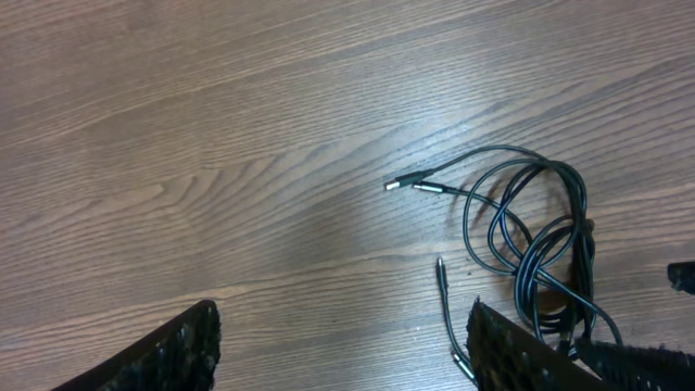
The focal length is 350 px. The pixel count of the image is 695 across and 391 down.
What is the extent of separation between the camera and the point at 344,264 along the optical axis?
0.362 m

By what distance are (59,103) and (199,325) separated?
1.456 feet

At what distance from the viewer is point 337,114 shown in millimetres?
365

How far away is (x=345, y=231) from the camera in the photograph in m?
0.363

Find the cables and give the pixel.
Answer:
(543, 244)

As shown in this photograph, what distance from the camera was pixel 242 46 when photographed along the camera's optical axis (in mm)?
375

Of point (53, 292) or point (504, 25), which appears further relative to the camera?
point (53, 292)

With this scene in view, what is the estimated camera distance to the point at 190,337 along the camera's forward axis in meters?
0.082

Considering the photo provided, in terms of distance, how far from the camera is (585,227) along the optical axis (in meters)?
0.330

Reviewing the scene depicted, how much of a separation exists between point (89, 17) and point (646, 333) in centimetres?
66.8

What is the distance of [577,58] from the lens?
1.130ft

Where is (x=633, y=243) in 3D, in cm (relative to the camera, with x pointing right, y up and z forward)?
(27.6, -4.6, 33.8)

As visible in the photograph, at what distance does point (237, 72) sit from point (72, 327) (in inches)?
13.28

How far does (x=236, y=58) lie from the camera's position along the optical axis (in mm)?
376

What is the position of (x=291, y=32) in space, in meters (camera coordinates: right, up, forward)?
(-0.060, 0.173, 0.371)

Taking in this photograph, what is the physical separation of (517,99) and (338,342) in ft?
1.001
